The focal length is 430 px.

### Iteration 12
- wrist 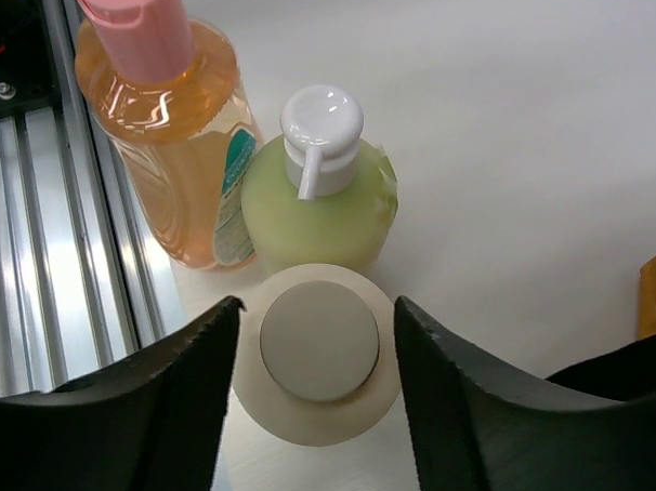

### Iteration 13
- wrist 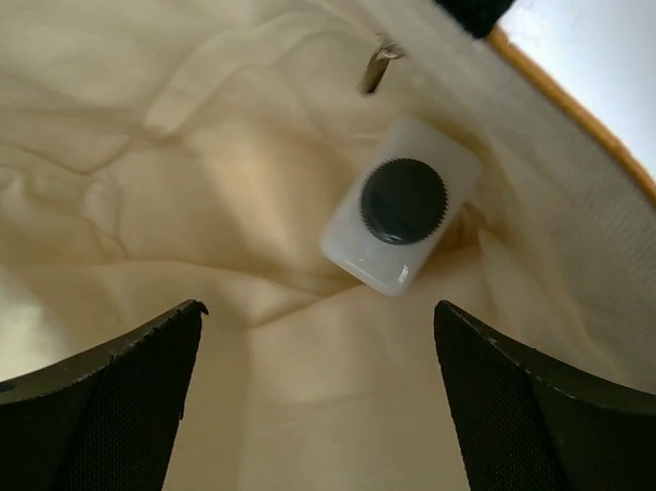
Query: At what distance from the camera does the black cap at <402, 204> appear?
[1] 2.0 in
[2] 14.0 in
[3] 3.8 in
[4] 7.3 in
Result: [4] 7.3 in
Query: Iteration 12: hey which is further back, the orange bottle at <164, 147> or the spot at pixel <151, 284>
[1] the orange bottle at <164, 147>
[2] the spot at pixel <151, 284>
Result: [2] the spot at pixel <151, 284>
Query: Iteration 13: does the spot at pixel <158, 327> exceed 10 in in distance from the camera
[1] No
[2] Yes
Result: [1] No
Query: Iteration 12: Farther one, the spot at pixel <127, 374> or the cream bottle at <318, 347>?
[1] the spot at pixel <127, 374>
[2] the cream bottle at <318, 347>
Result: [2] the cream bottle at <318, 347>
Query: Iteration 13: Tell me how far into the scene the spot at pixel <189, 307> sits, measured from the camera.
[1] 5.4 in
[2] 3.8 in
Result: [1] 5.4 in
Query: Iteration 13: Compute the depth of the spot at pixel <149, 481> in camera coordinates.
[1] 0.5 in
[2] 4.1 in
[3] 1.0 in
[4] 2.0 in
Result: [2] 4.1 in
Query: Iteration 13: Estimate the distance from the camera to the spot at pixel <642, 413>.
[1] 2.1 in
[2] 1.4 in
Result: [1] 2.1 in
